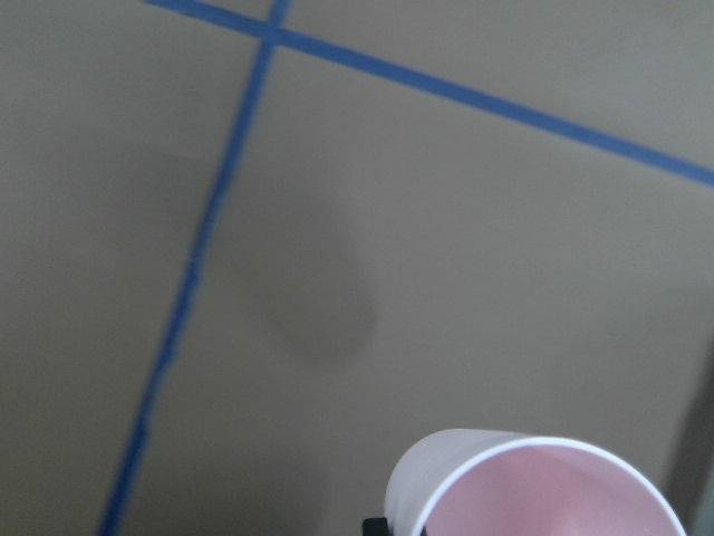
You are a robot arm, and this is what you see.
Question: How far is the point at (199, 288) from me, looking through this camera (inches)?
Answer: 11.8 in.

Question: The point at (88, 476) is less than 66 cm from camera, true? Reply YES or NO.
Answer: YES

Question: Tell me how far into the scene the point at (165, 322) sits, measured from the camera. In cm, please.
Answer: The point at (165, 322) sits about 30.0 cm away.

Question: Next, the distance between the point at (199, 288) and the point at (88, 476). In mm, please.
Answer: It's about 125 mm.

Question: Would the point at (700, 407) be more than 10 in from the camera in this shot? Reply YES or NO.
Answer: YES

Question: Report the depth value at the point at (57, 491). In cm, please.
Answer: 29.7 cm from the camera.

